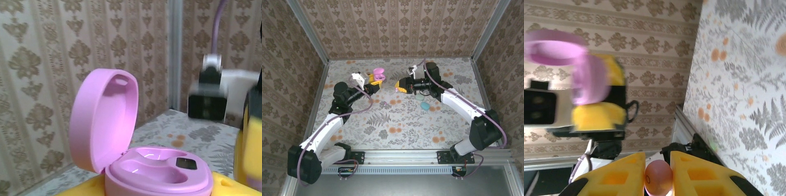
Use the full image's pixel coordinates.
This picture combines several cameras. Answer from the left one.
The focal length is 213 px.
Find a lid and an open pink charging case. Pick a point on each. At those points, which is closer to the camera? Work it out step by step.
Lid: at (101, 118), depth ≈ 9.1 cm
Open pink charging case: at (157, 192), depth ≈ 6.0 cm
Compare the depths: 6.0 < 9.1
Answer: open pink charging case
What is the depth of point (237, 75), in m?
0.220
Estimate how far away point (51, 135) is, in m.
0.565
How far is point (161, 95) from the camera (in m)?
0.923
